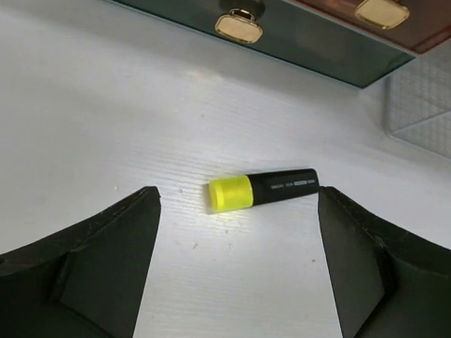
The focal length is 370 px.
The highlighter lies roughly 150 millimeters from the fingertips.
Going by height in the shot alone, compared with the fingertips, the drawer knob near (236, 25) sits higher.
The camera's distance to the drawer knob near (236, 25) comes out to 302 millimeters.
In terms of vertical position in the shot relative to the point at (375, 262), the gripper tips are further up.
